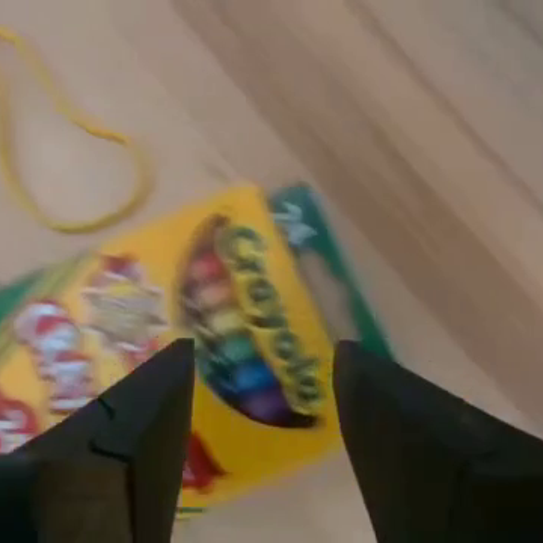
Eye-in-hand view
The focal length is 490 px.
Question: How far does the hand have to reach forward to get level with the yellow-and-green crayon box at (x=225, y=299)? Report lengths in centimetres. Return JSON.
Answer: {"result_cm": 1.4}

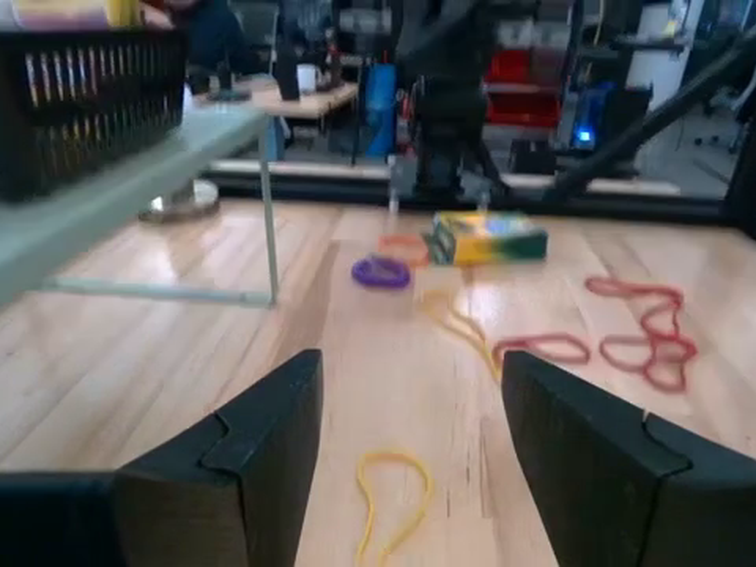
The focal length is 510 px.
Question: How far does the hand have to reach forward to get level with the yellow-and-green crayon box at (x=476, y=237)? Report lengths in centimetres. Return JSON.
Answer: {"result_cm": 38.3}

